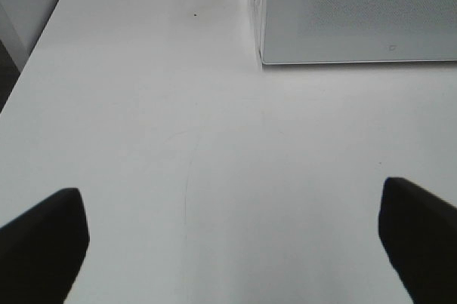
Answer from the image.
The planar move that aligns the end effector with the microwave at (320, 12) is 11 cm right and 4 cm up.
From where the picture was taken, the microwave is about 46 cm away.
